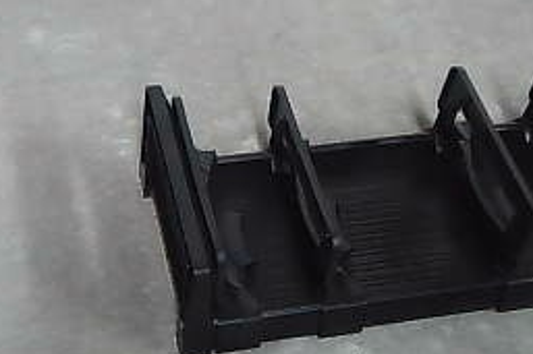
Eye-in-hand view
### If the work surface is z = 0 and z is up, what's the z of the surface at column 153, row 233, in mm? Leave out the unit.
0

